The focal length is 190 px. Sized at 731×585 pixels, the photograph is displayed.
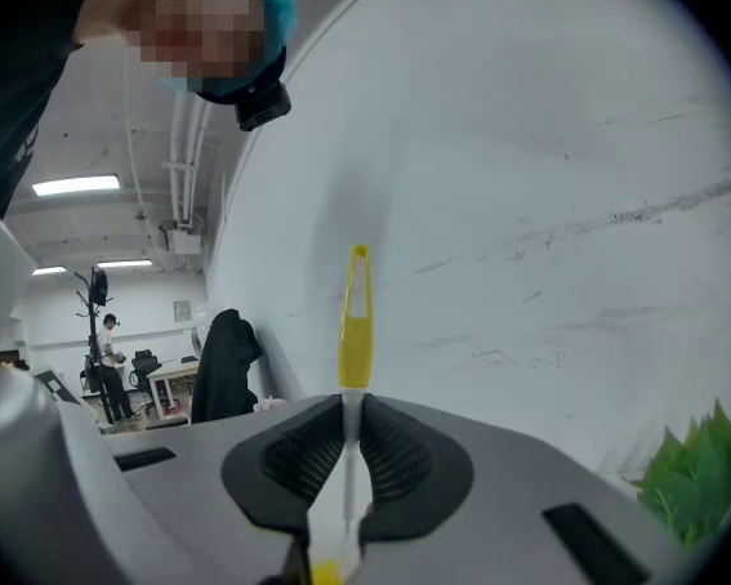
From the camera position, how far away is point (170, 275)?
4.119 m

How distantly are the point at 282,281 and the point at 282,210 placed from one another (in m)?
0.258

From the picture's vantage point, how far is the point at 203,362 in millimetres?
566

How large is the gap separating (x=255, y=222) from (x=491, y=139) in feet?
3.267

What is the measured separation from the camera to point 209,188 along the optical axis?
8.207 ft

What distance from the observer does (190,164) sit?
4.523ft

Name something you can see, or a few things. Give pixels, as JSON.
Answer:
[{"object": "handle", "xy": [355, 317]}]

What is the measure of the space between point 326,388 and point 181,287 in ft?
21.589

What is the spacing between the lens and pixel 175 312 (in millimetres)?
4209

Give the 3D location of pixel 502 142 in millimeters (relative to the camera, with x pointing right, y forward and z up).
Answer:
(184, 194, 199)

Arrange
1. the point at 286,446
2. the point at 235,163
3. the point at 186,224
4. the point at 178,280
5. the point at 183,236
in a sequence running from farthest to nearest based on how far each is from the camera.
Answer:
the point at 178,280, the point at 183,236, the point at 186,224, the point at 235,163, the point at 286,446

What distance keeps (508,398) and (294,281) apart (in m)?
0.591

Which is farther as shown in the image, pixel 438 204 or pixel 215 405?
pixel 215 405

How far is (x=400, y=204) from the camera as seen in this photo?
0.315 m

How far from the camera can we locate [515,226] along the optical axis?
203 mm

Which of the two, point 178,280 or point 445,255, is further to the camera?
point 178,280

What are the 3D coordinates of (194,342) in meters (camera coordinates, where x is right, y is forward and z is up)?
(-4.651, 4.095, -1.349)

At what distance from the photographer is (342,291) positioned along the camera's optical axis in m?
0.431
